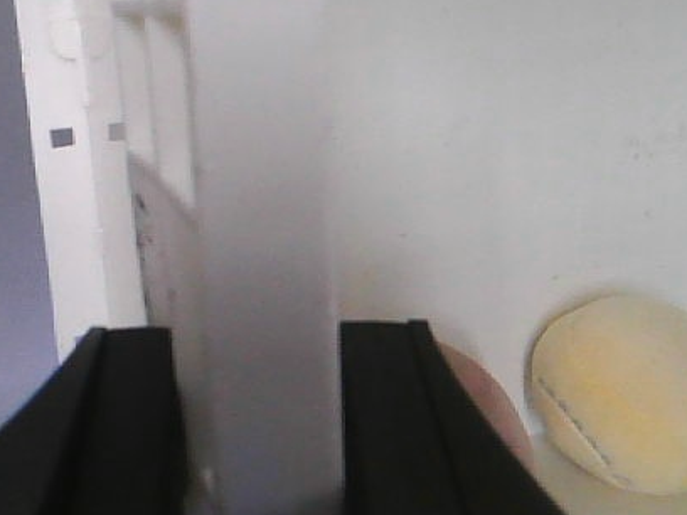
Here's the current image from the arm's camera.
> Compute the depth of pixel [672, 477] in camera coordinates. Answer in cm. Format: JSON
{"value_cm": 34.3}
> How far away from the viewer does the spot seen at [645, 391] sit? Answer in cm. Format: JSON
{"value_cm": 34.3}
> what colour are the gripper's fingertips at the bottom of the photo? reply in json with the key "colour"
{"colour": "black"}
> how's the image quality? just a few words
soft and grainy, blurry up close
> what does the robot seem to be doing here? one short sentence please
it seems to be holding or reaching for a long pale object between its fingers.
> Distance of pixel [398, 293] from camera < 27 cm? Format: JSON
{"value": false}
